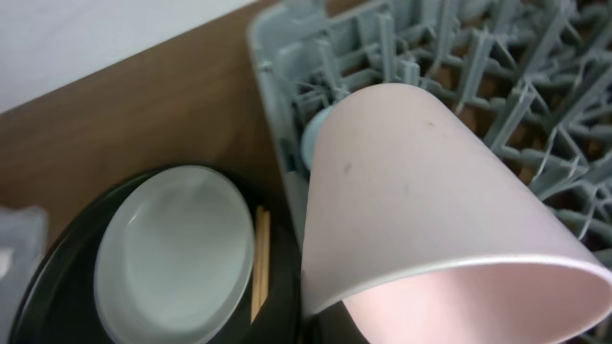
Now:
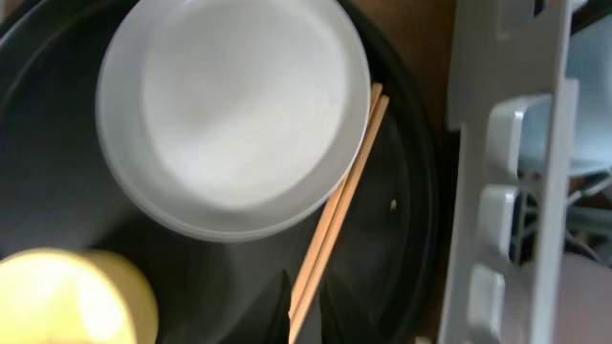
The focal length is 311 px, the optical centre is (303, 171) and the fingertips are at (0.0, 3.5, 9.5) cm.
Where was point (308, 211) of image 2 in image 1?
[236, 304]
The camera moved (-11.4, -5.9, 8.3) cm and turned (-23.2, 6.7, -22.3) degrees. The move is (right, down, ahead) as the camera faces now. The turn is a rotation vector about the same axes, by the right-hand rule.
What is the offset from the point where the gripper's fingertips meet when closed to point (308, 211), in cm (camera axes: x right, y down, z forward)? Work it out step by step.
Match in image 1: (236, 304)
Lens distortion: small
With the camera's turn undone = (236, 304) rotated by (23.2, -6.7, 22.3) degrees = (182, 135)
Disparity in x = 182 - 308 = -126 px
Pixels from centre = 182 - 303 = -121 px
Depth = (focal length · move right - pixels from centre · move ahead) / disparity = (311 · (-11.4) - (-121) · 8.3) / (-126) = (-3545.4 - (-1004.3)) / (-126) = -2541.1 / (-126) = 20.2 cm
Right of the camera = (x - centre x) · depth / focal length = (308 - 303) · 20.2 / 311 = 0.3 cm
Down from the camera = (y - centre y) · depth / focal length = (211 - 171) · 20.2 / 311 = 2.6 cm
Offset = (right, down, depth) - fingertips = (0.3, 2.6, 20.2) - (0.0, 3.5, 9.5) = (0.3, -0.9, 10.7) cm
Between the fingers? no
